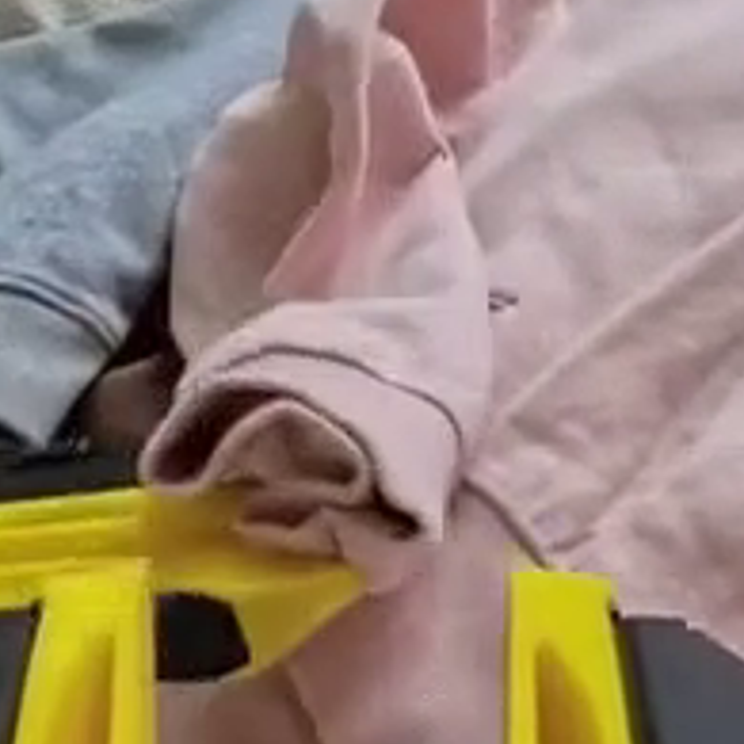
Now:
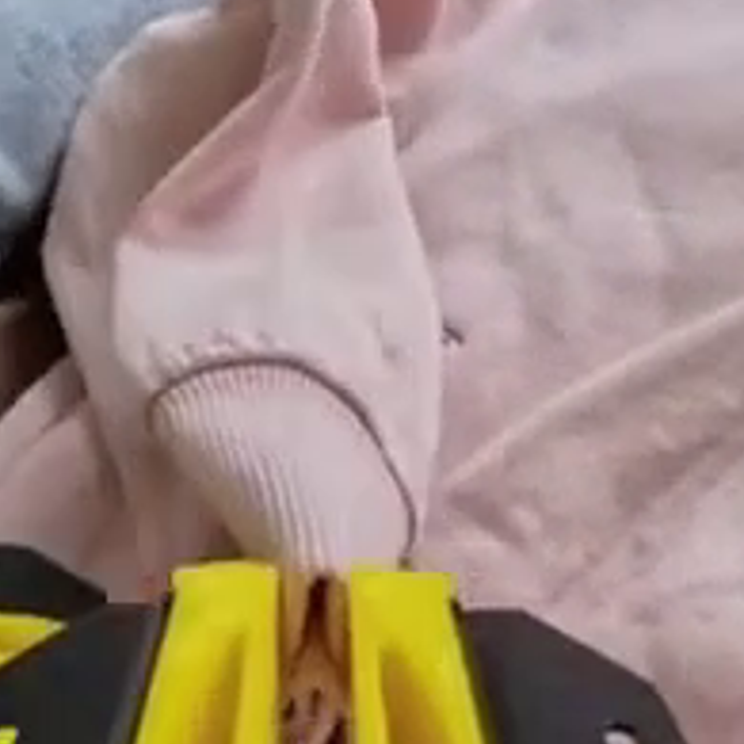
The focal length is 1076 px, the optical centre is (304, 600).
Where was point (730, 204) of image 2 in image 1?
[739, 145]
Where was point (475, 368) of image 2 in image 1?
[529, 323]
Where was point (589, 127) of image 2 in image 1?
[611, 112]
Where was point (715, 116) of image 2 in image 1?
[717, 78]
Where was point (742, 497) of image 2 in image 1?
out of view
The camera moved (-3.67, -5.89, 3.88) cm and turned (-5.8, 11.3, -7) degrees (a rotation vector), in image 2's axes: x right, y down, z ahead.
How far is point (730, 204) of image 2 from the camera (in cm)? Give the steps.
Match in image 1: (739, 145)
Lens distortion: too large to triangulate
Depth ≈ 35.4 cm
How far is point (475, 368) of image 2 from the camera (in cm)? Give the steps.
Match in image 1: (529, 323)
Lens distortion: small
Corrected for the turn = (529, 323) rotated by (5.8, -11.3, 7) degrees = (356, 229)
Disparity in y = 229 - 368 = -139 px
Pixels from centre = 229 - 600 = -371 px
Depth = (focal length * move down - pixels from centre * move ahead) / disparity = (1076 * (-5.89) - (-371) * 3.88) / (-139) = (-6337.64 - (-1439.48)) / (-139) = -4898.16 / (-139) = 35.2 cm
